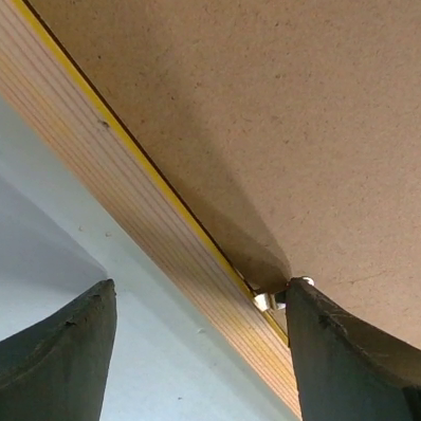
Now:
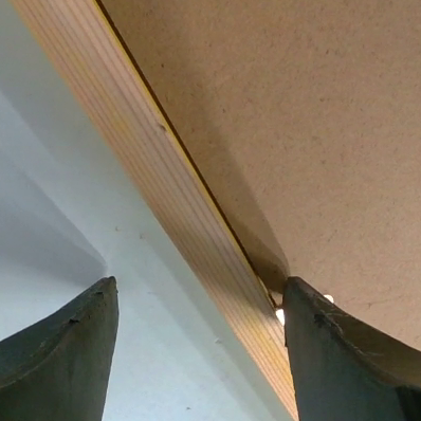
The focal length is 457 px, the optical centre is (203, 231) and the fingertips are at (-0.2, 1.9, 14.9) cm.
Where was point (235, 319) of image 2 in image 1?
[209, 309]
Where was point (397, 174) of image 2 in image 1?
[367, 147]
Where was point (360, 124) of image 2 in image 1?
[321, 98]
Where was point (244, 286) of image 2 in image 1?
[214, 276]
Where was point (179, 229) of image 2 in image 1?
[139, 227]
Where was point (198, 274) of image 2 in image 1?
[165, 270]
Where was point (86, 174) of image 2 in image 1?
[44, 178]
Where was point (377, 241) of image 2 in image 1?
[353, 218]
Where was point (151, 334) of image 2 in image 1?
[133, 330]
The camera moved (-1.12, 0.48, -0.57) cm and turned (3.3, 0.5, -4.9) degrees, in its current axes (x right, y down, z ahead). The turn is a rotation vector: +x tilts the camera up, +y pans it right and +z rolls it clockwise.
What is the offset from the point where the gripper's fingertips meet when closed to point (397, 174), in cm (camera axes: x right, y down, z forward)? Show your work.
Match in image 1: (367, 147)
Lens distortion: small
Corrected for the turn = (367, 147) rotated by (-3.3, -0.5, 4.9) degrees = (367, 188)
Shift in x = 367 - 397 = -30 px
Pixels from centre = 367 - 203 = 164 px
Depth = (focal length * move right - pixels from centre * move ahead) / shift = (457 * (-1.12) - 164 * (-0.57)) / (-30) = (-511.84 - (-93.48)) / (-30) = -418.36 / (-30) = 13.9 cm
Right of the camera = (x - centre x) * depth / focal length = (397 - 203) * 13.9 / 457 = 5.9 cm
Down from the camera = (y - centre y) * depth / focal length = (174 - 231) * 13.9 / 457 = -1.7 cm
From the fingertips = (right, down, depth) - fingertips = (5.9, -1.7, 13.9) - (-0.2, 1.9, 14.9) = (6.1, -3.6, -1.0) cm
If I closed now, would that point be between the fingertips? no
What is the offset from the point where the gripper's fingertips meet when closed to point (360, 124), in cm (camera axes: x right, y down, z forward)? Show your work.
Match in image 1: (321, 98)
Lens distortion: small
Corrected for the turn = (321, 98) rotated by (-3.3, -0.5, 4.9) degrees = (325, 136)
Shift in x = 325 - 360 = -35 px
Pixels from centre = 325 - 203 = 122 px
Depth = (focal length * move right - pixels from centre * move ahead) / shift = (457 * (-1.12) - 122 * (-0.57)) / (-35) = (-511.84 - (-69.54)) / (-35) = -442.3 / (-35) = 12.6 cm
Right of the camera = (x - centre x) * depth / focal length = (360 - 203) * 12.6 / 457 = 4.3 cm
Down from the camera = (y - centre y) * depth / focal length = (124 - 231) * 12.6 / 457 = -3.0 cm
From the fingertips = (right, down, depth) - fingertips = (4.3, -3.0, 12.6) - (-0.2, 1.9, 14.9) = (4.5, -4.9, -2.3) cm
If I closed now, would that point be between the fingertips? no
